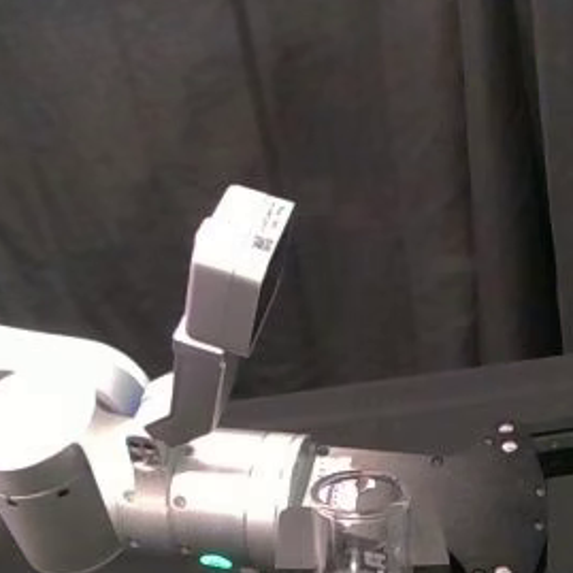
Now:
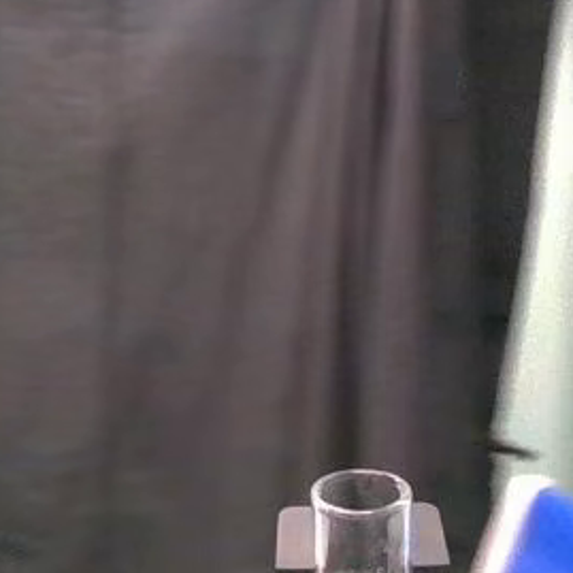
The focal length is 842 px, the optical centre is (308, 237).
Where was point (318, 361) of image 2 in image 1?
[472, 1]
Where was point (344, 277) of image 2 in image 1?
out of view
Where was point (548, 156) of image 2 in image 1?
out of view
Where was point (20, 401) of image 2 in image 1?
[172, 116]
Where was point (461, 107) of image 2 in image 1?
out of view
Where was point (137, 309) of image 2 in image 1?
out of view
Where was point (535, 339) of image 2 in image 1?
out of view
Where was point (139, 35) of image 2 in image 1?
out of view
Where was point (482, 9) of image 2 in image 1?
out of view
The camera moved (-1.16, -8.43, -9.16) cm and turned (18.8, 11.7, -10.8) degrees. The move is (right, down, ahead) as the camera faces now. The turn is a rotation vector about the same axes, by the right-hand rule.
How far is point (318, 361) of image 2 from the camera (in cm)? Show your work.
Same point in image 1: (472, 1)
Lens distortion: small
Corrected for the turn = (472, 1) rotated by (-18.8, -11.7, 10.8) degrees = (309, 301)
Parallax in y = 301 − 361 = -60 px
Pixels from centre = 301 − 237 = 64 px
Depth = (focal length × move down − pixels from centre × move ahead) ÷ parallax = (842 × (-8.43) − 64 × (-9.16)) ÷ (-60) = (-7098.06 − (-586.24)) ÷ (-60) = -6511.82 ÷ (-60) = 108.5 cm
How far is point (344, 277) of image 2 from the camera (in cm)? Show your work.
Same point in image 1: out of view, so can't triangulate
Depth by eye ≈ 108.2 cm
